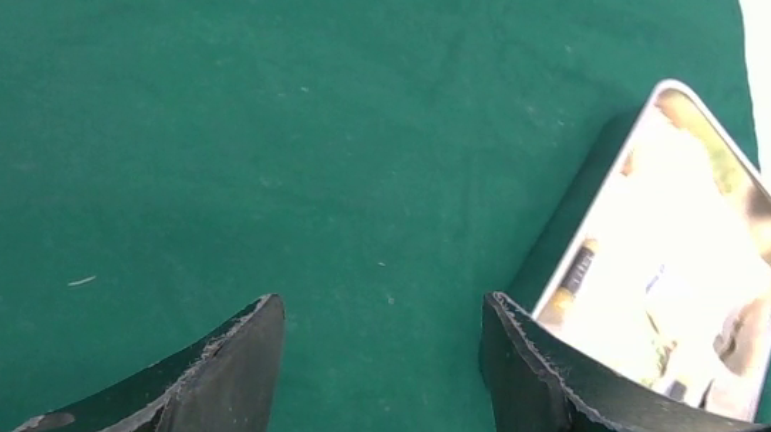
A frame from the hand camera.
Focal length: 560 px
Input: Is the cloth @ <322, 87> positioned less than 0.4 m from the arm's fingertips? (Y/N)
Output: Y
